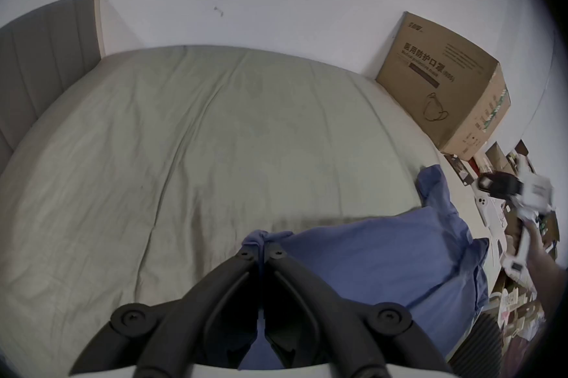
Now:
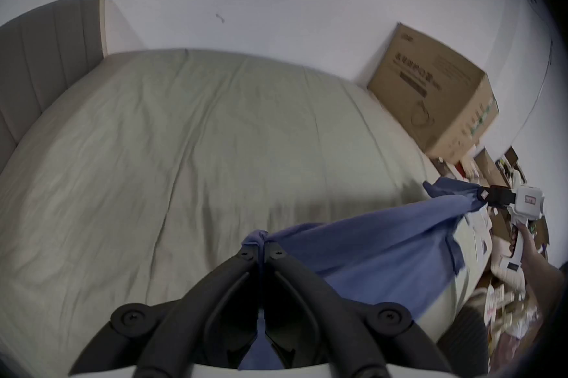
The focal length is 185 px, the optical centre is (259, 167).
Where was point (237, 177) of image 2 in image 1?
[234, 183]
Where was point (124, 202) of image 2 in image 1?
[109, 213]
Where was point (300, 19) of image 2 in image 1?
[303, 10]
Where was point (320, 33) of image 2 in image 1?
[325, 24]
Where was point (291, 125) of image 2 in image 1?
[297, 121]
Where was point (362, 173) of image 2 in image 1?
[377, 173]
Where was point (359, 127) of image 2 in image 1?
[371, 122]
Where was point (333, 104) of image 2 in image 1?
[342, 97]
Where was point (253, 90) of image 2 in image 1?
[255, 84]
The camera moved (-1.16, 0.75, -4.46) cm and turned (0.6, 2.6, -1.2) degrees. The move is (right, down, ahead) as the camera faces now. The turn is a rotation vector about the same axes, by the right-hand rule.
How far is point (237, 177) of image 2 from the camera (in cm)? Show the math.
In image 1: (234, 183)
Lens distortion: small
Corrected for the turn = (234, 183) rotated by (-0.6, -2.6, 1.2) degrees = (225, 184)
Parallax in x = 225 - 237 = -12 px
Pixels from centre = 225 - 259 = -34 px
Depth = (focal length · move right - pixels from centre · move ahead) / parallax = (185 · (-1.16) - (-34) · (-4.46)) / (-12) = (-214.6 - 151.64) / (-12) = -366.24 / (-12) = 30.5 cm
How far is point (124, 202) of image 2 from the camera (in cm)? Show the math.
In image 1: (109, 213)
Lens distortion: too large to triangulate
Estimated depth ≈ 22.7 cm
